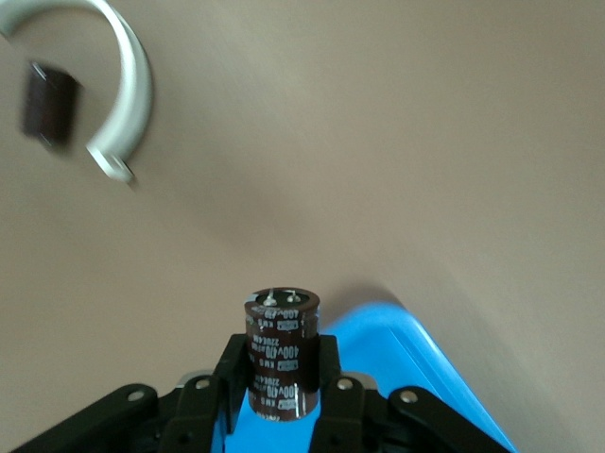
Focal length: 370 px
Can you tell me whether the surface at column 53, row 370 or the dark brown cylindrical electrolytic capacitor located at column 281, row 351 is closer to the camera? dark brown cylindrical electrolytic capacitor located at column 281, row 351
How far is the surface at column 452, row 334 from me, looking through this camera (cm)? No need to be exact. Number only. 29
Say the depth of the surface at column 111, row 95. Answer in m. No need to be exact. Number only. 0.31
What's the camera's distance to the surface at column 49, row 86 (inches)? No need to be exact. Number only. 12
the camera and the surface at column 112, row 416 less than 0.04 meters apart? Nope
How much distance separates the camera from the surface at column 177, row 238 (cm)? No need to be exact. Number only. 31
